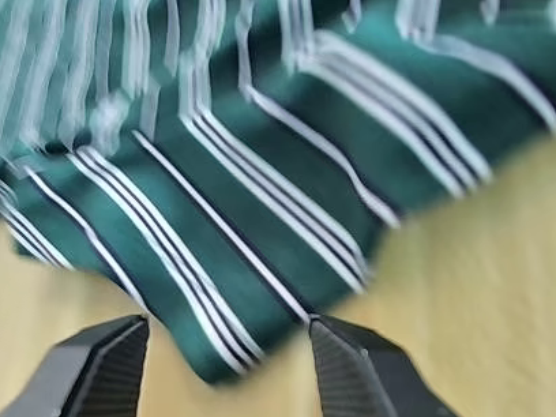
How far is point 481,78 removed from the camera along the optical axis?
139mm

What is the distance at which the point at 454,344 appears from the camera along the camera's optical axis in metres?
0.12

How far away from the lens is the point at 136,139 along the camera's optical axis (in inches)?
7.09

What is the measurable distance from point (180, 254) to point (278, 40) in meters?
0.09

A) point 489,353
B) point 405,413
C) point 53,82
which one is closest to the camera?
point 405,413

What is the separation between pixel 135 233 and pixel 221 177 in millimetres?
40

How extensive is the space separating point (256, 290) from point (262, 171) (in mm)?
43

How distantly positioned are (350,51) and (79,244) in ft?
0.41

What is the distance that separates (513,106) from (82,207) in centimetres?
15.6

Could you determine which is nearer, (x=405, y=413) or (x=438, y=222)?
(x=405, y=413)

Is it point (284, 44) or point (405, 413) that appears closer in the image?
point (405, 413)

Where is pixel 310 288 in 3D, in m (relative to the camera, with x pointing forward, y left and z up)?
(0.133, -0.010, -0.026)

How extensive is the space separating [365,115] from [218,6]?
0.311ft

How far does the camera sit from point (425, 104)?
14.0cm

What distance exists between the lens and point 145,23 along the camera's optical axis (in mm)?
220

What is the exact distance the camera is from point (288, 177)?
147 millimetres

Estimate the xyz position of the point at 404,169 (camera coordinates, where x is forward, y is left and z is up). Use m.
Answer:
(0.139, -0.039, 0.011)

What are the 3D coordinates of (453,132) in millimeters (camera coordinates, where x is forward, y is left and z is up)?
(137, -51, 21)

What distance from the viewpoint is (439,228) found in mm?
135

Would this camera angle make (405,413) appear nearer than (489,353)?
Yes

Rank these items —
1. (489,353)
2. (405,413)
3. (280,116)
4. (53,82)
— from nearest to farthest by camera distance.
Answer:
(405,413) < (489,353) < (280,116) < (53,82)

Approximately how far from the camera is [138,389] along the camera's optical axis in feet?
0.27

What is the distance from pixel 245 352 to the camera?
12.8cm
